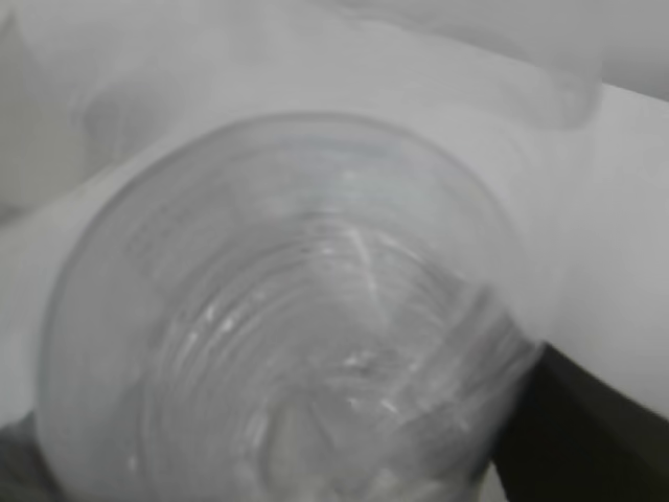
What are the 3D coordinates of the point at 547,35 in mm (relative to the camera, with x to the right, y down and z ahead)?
(120, -112, 295)

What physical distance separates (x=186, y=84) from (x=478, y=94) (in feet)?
0.57

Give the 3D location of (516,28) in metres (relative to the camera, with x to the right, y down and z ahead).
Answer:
(0.106, -0.120, 0.304)

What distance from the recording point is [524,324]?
0.19 m

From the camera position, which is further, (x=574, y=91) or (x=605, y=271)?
(x=574, y=91)

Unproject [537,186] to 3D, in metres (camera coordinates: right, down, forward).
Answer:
(0.087, -0.020, 0.224)

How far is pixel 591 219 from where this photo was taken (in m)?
0.21

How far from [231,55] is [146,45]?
2.71 inches

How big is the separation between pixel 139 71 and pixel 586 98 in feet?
0.87

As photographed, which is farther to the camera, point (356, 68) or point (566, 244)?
point (356, 68)

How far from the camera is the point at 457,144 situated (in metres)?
0.25

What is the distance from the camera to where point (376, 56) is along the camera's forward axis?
1.000ft

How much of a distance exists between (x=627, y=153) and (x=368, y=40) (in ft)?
0.54

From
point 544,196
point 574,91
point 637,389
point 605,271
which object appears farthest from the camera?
point 574,91

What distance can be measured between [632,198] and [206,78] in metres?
0.24

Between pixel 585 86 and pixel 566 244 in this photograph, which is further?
pixel 585 86

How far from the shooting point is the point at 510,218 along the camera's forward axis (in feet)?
0.71

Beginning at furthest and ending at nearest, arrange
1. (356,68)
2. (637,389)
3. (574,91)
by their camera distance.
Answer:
(356,68), (574,91), (637,389)

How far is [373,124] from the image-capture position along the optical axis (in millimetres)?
265

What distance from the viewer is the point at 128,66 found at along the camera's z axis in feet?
1.12

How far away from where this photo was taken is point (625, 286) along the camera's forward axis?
18.8cm

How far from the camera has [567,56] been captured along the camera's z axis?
280mm

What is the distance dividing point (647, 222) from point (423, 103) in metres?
0.12
